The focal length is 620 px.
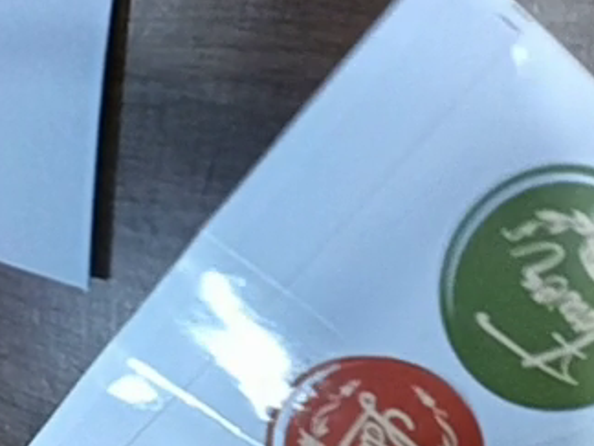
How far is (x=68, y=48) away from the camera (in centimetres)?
8.7

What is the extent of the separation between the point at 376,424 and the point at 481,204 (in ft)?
0.114

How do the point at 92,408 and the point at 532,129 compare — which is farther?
the point at 92,408

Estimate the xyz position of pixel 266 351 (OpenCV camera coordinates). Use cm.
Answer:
(-0.4, 1.8, 8.8)

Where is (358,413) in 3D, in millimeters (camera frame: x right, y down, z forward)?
(9, 27, 86)

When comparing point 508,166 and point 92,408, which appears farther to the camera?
point 92,408

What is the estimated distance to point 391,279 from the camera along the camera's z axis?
81 millimetres

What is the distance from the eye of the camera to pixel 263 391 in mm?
90

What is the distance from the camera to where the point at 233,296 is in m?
0.088

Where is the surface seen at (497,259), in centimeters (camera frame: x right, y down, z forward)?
(2.6, 0.5, 7.7)

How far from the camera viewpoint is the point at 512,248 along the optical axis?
0.251 feet

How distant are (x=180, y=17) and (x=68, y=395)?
0.218 feet

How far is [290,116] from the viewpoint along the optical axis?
0.265ft

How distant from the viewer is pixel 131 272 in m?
0.092

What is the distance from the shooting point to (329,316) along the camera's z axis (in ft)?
0.278

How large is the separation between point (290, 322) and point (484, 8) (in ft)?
0.162

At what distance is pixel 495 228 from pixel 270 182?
0.099 ft

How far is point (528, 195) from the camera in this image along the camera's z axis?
2.94 inches

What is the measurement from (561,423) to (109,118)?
0.257 feet
